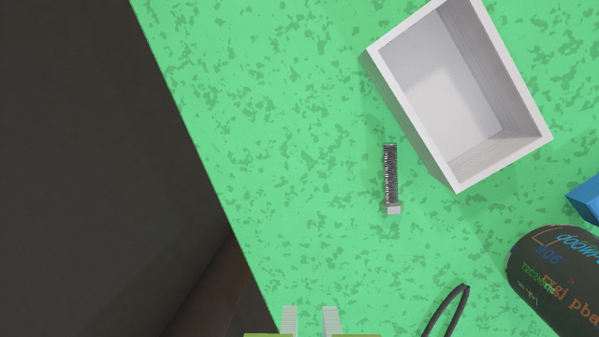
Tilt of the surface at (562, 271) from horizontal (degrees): 90 degrees
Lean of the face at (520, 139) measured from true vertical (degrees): 0 degrees
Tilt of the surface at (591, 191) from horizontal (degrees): 90 degrees
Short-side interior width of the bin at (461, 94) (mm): 49 mm
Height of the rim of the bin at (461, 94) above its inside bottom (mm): 35 mm
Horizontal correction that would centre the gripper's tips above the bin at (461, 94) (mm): 121 mm
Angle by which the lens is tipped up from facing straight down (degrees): 15 degrees
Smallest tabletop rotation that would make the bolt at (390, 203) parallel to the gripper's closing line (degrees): 84 degrees
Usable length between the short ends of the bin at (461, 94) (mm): 90 mm
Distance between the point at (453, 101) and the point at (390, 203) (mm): 80 mm
